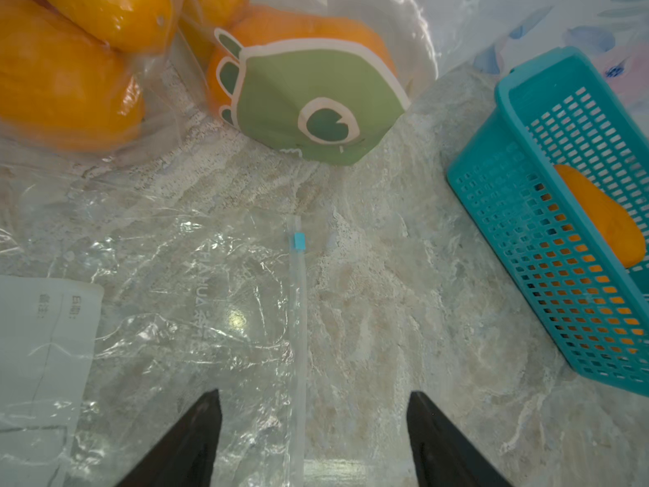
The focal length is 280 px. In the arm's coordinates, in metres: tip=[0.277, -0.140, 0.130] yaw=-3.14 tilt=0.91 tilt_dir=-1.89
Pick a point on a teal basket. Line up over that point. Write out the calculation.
Teal basket: pixel (631, 324)
Going straight down, the gripper lands at: (252, 383)
Gap right in the picture: about 0.317 m
Gap up in the picture: about 0.041 m
Picture right, in the arm's axes = (cos(yaw), sin(yaw)) = (cos(-3.14), sin(-3.14)) = (-1.000, -0.002)
Picture up, in the arm's axes = (-sin(yaw), cos(yaw)) = (0.002, -1.000)
Move = gap right * picture right + gap up * picture up = 0.317 * (-1.000, -0.002) + 0.041 * (0.002, -1.000) = (-0.317, -0.042) m
Goal = tip + move = (0.277, -0.140) + (-0.317, -0.042) = (-0.040, -0.182) m
Distance to move = sqrt((-0.317)^2 + (-0.042)^2) = 0.320 m
Lined up before moving (within 0.02 m)? 0.320 >= 0.02, so no
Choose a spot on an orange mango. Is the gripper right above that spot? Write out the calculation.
Orange mango: pixel (14, 64)
Going straight down, the gripper lands at: (252, 383)
Gap right in the picture: about -0.138 m
Gap up in the picture: about 0.135 m
Picture right, in the arm's axes = (cos(yaw), sin(yaw)) = (cos(-3.14), sin(-3.14)) = (-1.000, -0.002)
Picture up, in the arm's axes = (-sin(yaw), cos(yaw)) = (0.002, -1.000)
Move = gap right * picture right + gap up * picture up = -0.138 * (-1.000, -0.002) + 0.135 * (0.002, -1.000) = (0.138, -0.135) m
Goal = tip + move = (0.277, -0.140) + (0.138, -0.135) = (0.415, -0.275) m
Distance to move = sqrt(0.138^2 + (-0.135)^2) = 0.193 m
Lined up (within 0.02 m)? 0.193 >= 0.02, so no
